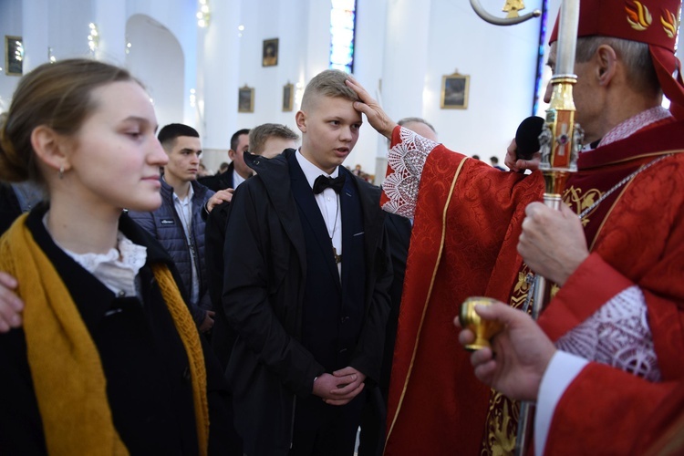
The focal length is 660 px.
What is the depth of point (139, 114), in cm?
120.6
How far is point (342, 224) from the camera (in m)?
1.812
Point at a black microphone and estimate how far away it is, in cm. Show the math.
Location: (528, 137)
Opposite edges: (522, 158), (534, 116)
Apparent span = sqrt((534 - 522)^2 + (158 - 116)^2) = 44 px
Real span ≈ 9.2 cm
Depth = focal length * real span / apparent span = 660 * 9.2 / 44 = 138.0 cm
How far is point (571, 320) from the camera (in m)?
1.109
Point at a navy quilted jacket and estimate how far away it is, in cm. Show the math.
Location: (178, 243)
Opposite edges: (161, 179), (203, 319)
Apparent span = sqrt((203 - 161)^2 + (319 - 179)^2) = 146 px
Real span ≈ 51.5 cm
Depth = focal length * real span / apparent span = 660 * 51.5 / 146 = 232.8 cm
